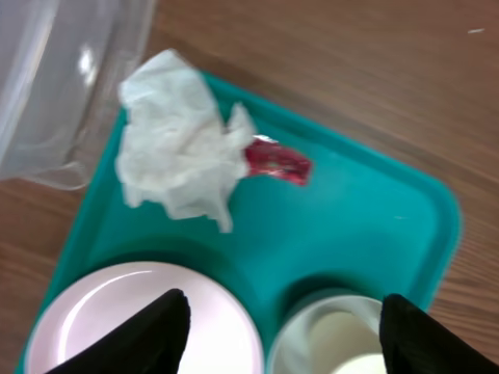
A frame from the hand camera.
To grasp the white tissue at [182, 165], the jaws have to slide left.
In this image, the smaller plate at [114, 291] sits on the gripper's left.
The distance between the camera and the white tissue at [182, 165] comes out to 253 millimetres.
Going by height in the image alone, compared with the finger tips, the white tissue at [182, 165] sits higher.
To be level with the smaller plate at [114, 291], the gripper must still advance 141 millimetres.
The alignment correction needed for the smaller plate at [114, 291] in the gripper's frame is 141 millimetres to the left and 127 millimetres down.
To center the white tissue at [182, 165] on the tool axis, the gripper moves 77 millimetres to the left and 24 millimetres down.
